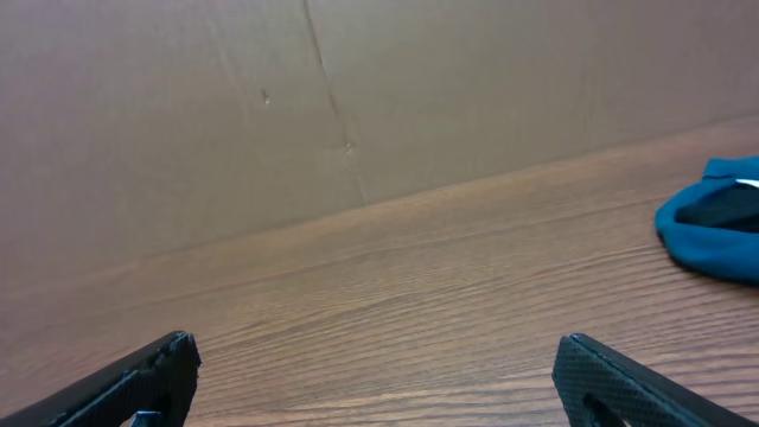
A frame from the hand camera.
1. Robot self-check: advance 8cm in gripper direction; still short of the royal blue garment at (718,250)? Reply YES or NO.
YES
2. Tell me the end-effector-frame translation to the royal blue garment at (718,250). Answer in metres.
You'd move 0.273m right, 0.084m down and 0.196m forward.
